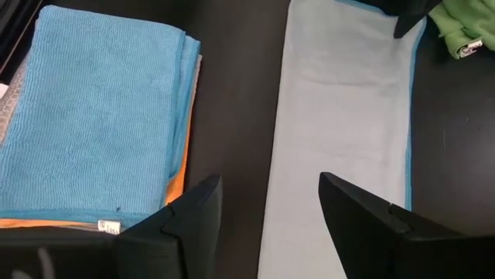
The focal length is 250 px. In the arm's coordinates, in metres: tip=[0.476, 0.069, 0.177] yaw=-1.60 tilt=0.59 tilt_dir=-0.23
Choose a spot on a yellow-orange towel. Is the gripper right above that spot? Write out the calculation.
Yellow-orange towel: at (177, 186)
Spot straight below the gripper: (238, 193)
Offset right in the picture ≈ -0.063 m
Offset up in the picture ≈ 0.007 m
Picture right, in the arm's axes = (cos(yaw), sin(yaw)) = (cos(-1.60), sin(-1.60)) = (-0.029, -1.000)
Picture up, in the arm's axes = (-sin(yaw), cos(yaw)) = (1.000, -0.029)
Move = offset right * picture right + offset up * picture up = -0.063 * (-0.029, -1.000) + 0.007 * (1.000, -0.029) = (0.009, 0.063) m
New position = tip + move = (0.476, 0.069) + (0.009, 0.063) = (0.485, 0.132) m
Length of the move = sqrt(0.009^2 + 0.063^2) = 0.064 m
Lined up (within 0.02 m)? 0.064 >= 0.02, so no
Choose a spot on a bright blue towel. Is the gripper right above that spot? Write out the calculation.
Bright blue towel: at (93, 116)
Spot straight below the gripper: (238, 193)
Offset right in the picture ≈ -0.145 m
Offset up in the picture ≈ 0.073 m
Picture right, in the arm's axes = (cos(yaw), sin(yaw)) = (cos(-1.60), sin(-1.60)) = (-0.029, -1.000)
Picture up, in the arm's axes = (-sin(yaw), cos(yaw)) = (1.000, -0.029)
Move = offset right * picture right + offset up * picture up = -0.145 * (-0.029, -1.000) + 0.073 * (1.000, -0.029) = (0.077, 0.143) m
New position = tip + move = (0.476, 0.069) + (0.077, 0.143) = (0.553, 0.212) m
Length of the move = sqrt(0.077^2 + 0.143^2) = 0.162 m
Lined up (within 0.02 m)? 0.162 >= 0.02, so no
